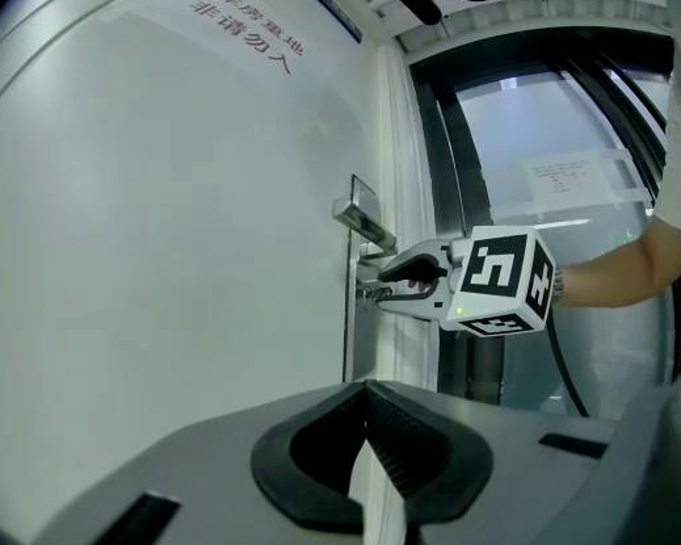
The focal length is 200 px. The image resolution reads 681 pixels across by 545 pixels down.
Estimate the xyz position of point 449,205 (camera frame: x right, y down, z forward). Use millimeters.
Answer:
(380, -244, 626)

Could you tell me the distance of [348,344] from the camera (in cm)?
26.0

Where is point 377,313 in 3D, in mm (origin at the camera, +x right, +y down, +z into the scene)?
(59, 66, 313)

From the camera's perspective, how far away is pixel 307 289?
0.23 meters

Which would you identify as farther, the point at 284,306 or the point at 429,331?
the point at 429,331

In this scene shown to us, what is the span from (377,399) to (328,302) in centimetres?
16.8

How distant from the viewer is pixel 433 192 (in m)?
0.63

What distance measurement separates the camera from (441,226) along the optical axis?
60.2 cm

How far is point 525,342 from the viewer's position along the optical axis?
0.45 metres

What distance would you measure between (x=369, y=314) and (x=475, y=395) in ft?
1.83

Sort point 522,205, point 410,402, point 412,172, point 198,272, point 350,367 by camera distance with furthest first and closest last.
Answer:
point 522,205, point 412,172, point 350,367, point 198,272, point 410,402

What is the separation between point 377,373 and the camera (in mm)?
299

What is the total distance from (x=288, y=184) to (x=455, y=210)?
2.087ft

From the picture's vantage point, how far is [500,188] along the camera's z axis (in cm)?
57.3

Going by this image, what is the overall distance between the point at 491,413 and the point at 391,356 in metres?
0.27

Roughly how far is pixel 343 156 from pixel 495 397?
2.574 ft

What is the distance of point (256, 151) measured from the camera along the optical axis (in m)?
0.19

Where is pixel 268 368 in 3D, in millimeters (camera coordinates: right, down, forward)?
(-71, 91, 174)

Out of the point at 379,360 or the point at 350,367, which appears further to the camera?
the point at 379,360

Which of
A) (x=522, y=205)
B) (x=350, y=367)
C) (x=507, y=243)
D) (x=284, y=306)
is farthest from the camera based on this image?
(x=522, y=205)

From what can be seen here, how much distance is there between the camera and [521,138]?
20.75 inches

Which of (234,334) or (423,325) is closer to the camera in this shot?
(234,334)

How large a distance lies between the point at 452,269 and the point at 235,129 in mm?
270
